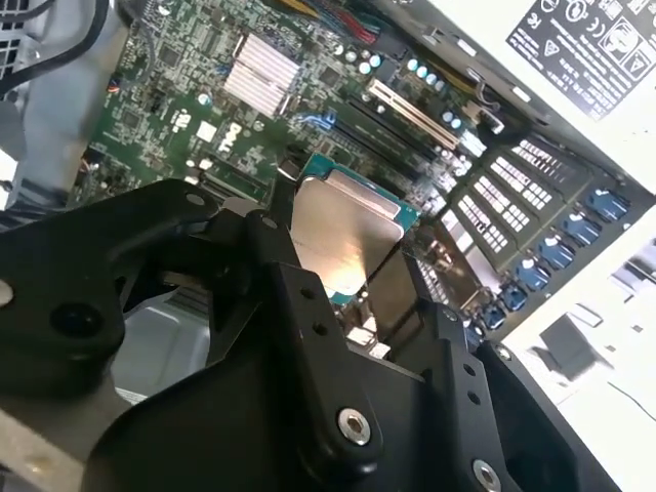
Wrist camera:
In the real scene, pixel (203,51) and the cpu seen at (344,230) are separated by 9 in, point to point.
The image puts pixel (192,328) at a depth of 16 in.
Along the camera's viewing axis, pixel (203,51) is 12 in out.
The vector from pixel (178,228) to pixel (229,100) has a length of 10 in.
